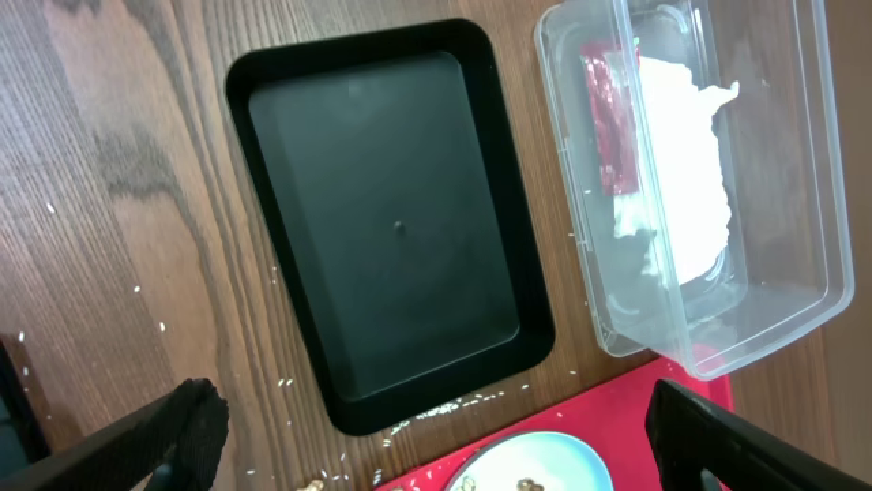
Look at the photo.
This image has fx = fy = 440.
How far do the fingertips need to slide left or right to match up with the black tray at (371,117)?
left: 5.0 cm
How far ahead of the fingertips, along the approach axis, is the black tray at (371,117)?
27.7 cm
